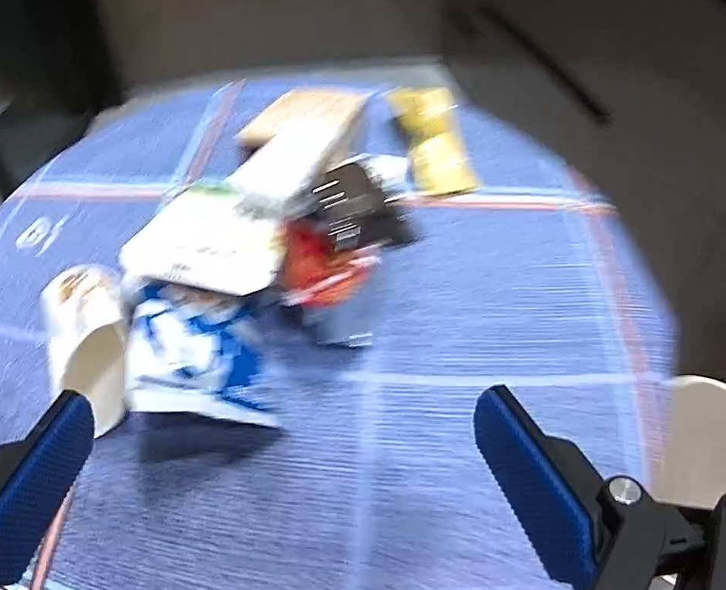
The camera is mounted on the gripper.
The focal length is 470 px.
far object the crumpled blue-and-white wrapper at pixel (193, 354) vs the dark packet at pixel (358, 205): the dark packet
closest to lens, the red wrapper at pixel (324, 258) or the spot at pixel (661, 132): the red wrapper at pixel (324, 258)
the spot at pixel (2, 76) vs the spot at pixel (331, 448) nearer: the spot at pixel (331, 448)
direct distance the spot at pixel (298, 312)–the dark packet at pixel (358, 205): 0.075 m
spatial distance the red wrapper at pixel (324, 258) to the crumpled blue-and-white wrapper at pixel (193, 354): 0.091 m
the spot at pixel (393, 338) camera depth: 0.275 m
